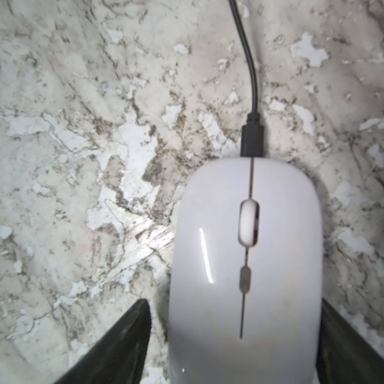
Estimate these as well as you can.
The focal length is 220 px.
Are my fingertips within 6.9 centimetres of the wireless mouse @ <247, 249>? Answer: yes
